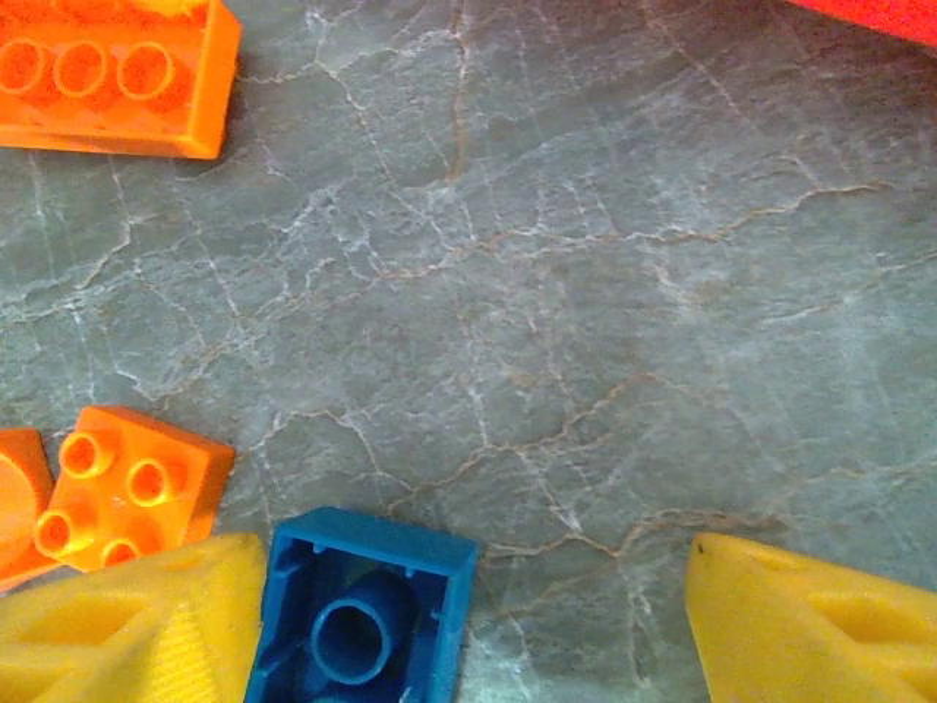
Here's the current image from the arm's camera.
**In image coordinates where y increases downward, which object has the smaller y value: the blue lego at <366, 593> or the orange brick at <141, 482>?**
the orange brick

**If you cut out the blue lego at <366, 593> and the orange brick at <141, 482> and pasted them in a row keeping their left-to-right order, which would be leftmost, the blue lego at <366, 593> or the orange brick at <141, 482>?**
the orange brick

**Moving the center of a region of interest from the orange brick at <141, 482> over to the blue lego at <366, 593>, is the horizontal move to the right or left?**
right

